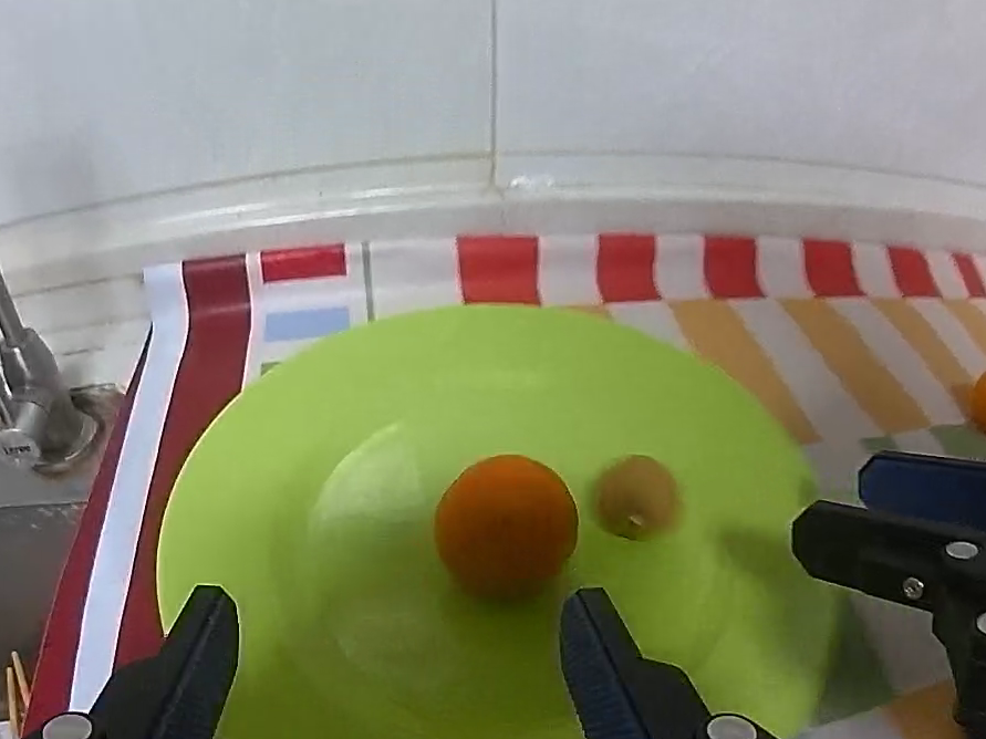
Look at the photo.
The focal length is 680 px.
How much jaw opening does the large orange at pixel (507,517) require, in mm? 43 millimeters
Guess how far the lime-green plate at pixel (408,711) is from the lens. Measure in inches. 6.8 inches
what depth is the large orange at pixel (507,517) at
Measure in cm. 19.1 centimeters
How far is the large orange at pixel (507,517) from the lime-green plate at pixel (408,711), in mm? 61 millimeters
